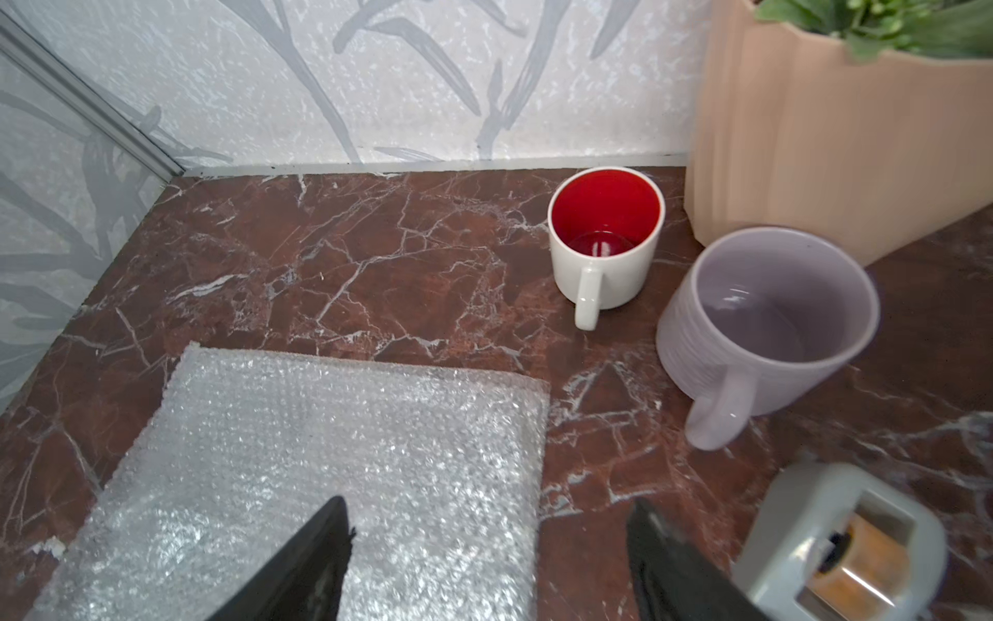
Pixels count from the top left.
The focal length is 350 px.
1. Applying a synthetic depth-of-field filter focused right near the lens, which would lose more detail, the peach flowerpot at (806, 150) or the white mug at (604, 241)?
the white mug
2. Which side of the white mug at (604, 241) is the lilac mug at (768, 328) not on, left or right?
left
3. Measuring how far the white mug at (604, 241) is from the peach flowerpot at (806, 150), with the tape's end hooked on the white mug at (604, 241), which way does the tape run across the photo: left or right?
right
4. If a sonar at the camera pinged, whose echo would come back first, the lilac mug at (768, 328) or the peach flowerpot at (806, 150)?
the peach flowerpot
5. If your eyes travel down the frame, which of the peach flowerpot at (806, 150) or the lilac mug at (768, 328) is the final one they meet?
the lilac mug
